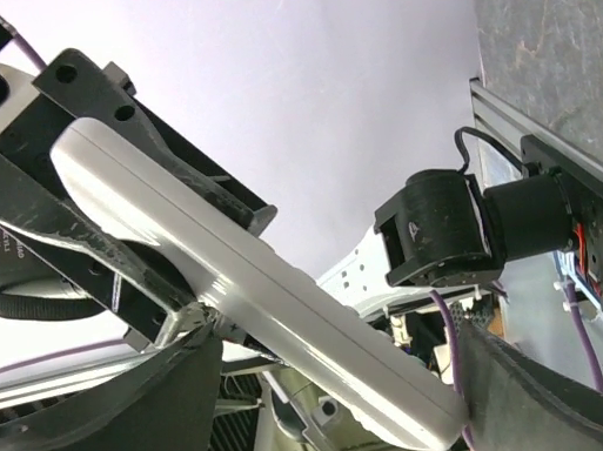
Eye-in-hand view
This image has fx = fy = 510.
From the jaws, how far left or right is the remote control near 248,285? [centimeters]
2.2 left
